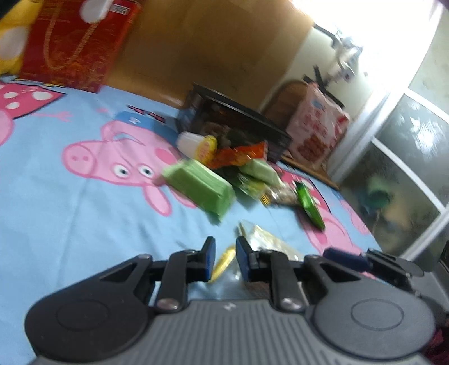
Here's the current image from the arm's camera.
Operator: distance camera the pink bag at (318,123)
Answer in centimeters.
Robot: 53.2 cm
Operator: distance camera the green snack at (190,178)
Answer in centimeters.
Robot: 22.2 cm
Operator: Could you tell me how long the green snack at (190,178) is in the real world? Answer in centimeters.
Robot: 8.0 cm
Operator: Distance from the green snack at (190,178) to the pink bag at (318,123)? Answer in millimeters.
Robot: 465 mm
